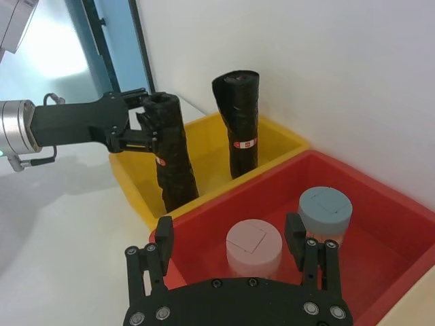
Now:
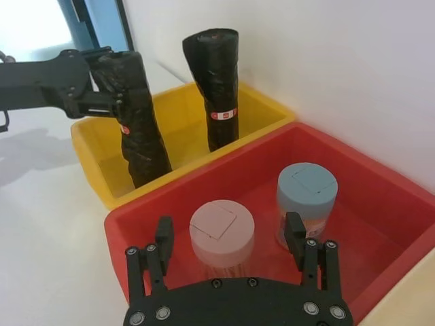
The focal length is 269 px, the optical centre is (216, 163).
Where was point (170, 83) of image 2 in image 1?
[190, 113]
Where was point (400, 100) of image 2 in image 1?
[403, 133]
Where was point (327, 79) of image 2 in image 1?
[338, 113]
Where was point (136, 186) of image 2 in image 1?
[169, 209]
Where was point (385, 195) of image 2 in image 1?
[395, 215]
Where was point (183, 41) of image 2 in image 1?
[212, 82]
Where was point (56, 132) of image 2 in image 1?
[88, 158]
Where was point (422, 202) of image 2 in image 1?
[428, 221]
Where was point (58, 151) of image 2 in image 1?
[91, 176]
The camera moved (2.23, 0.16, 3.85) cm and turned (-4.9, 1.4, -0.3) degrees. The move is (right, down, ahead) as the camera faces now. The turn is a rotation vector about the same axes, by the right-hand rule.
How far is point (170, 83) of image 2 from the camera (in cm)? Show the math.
Match in image 1: (190, 113)
Lens distortion: small
With the camera's turn undone = (190, 113) rotated by (4.9, -1.4, 0.3) degrees = (183, 88)
Shift in x = 183 - 170 = 13 px
Pixels from centre = 183 - 216 = -33 px
Depth = (focal length * move right - pixels from centre * move ahead) / shift = (269 * 2.23 - (-33) * 3.85) / 13 = (599.87 - (-127.05)) / 13 = 726.92 / 13 = 55.9 cm
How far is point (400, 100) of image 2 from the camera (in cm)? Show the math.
Match in image 1: (403, 133)
Lens distortion: small
With the camera's turn undone = (403, 133) rotated by (4.9, -1.4, 0.3) degrees = (396, 111)
Shift in y = 111 - 100 = 11 px
Pixels from centre = 111 - 163 = -52 px
Depth = (focal length * move down - pixels from centre * move ahead) / shift = (269 * 0.16 - (-52) * 3.85) / 11 = (43.04 - (-200.2)) / 11 = 243.24 / 11 = 22.1 cm
